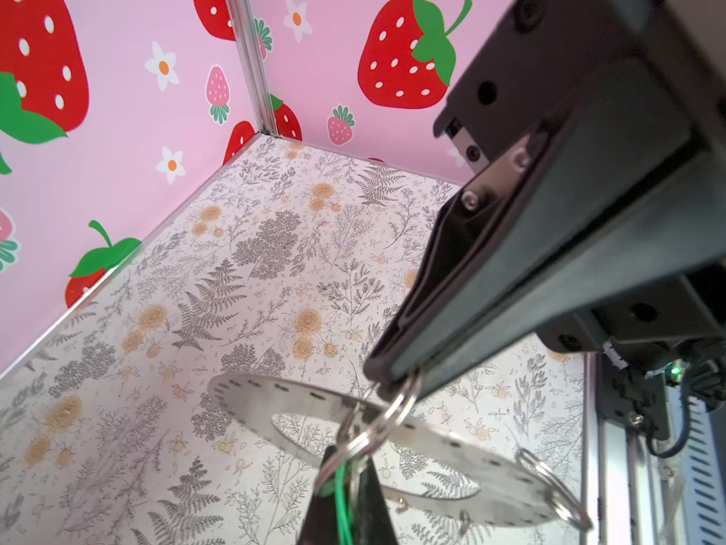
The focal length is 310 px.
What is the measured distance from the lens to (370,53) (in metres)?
0.589

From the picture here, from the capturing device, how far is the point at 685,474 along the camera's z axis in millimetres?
346

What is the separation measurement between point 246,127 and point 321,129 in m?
0.181

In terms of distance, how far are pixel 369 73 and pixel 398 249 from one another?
34.1cm

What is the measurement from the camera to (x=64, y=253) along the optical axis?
0.447 meters

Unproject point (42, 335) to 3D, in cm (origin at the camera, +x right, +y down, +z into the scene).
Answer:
(-48.6, 8.8, 43.4)

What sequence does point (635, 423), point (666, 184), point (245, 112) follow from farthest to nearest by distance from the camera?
point (245, 112) > point (635, 423) > point (666, 184)

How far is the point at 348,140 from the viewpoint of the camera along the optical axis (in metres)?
0.736

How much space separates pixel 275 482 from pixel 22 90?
541 millimetres

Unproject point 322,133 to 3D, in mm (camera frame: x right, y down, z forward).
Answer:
(-103, -315, 752)

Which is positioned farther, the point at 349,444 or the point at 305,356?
the point at 305,356

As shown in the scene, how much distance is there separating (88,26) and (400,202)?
52.0cm

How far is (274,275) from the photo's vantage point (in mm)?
496

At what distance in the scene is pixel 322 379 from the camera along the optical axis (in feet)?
1.308

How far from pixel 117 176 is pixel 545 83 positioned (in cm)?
61.9

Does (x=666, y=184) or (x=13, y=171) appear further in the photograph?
(x=13, y=171)

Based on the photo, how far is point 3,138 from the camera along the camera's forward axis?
14.15 inches

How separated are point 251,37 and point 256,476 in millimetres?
752

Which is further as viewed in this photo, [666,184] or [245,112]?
[245,112]

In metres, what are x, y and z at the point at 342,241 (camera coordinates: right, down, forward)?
(-0.039, -0.050, 0.543)

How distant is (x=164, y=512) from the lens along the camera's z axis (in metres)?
0.310

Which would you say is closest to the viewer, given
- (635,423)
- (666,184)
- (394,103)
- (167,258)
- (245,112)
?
(666,184)

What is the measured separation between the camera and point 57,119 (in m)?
0.404
